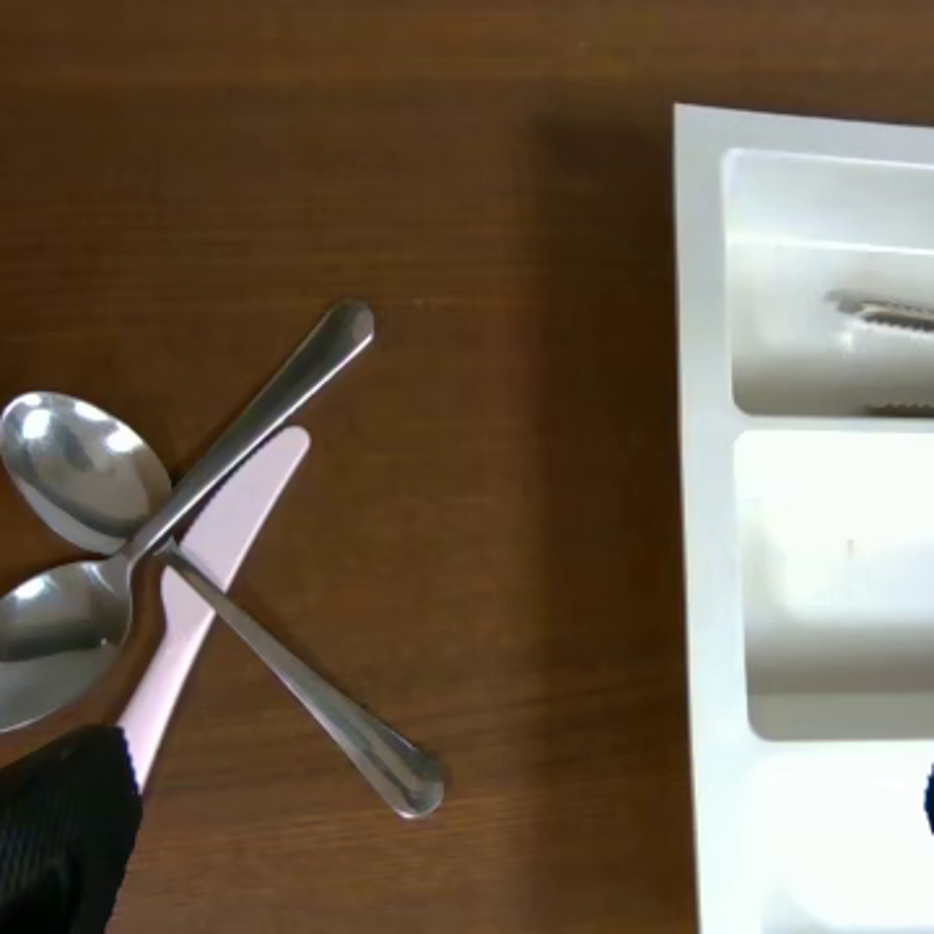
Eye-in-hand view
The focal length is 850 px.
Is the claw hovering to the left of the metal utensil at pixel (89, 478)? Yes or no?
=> No
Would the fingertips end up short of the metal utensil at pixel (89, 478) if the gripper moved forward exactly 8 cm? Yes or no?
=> Yes
